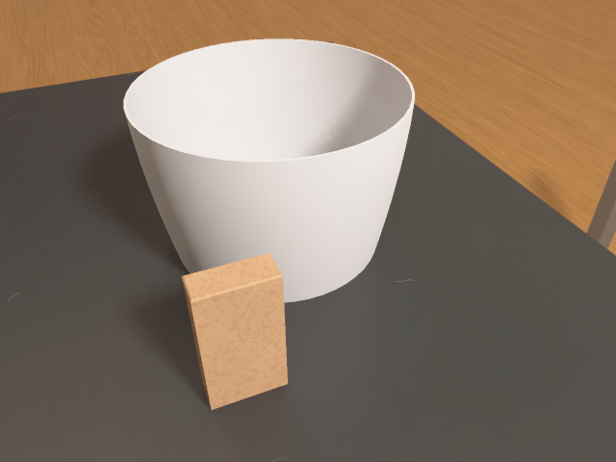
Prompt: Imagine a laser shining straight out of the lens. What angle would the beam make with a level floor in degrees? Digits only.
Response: 38

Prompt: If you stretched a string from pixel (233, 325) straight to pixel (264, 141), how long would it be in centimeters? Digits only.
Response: 21.5

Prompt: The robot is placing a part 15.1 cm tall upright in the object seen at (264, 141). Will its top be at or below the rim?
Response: No.

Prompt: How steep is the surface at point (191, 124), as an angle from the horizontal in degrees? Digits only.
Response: 83

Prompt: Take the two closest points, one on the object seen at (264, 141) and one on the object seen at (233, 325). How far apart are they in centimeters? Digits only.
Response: 3.2

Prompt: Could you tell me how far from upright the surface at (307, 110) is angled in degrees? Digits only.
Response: 7

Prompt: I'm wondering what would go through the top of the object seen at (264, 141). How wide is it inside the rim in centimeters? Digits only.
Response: 16.6

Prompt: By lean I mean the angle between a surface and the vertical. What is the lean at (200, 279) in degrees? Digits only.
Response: 90

